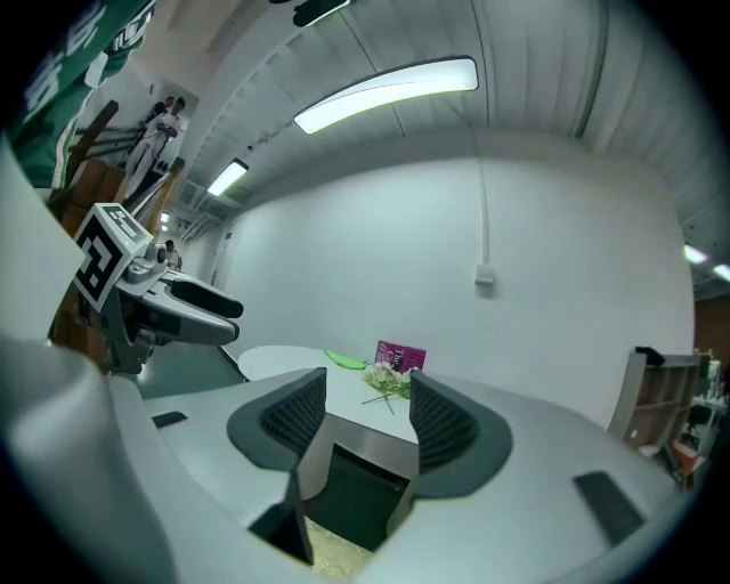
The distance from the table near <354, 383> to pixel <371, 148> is 170 centimetres.
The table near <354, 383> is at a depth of 62 centimetres.
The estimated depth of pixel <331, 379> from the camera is 63 centimetres.
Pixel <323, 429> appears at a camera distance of 58 centimetres.
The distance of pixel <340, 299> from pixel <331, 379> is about 56 centimetres.
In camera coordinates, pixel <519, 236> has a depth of 66 centimetres.
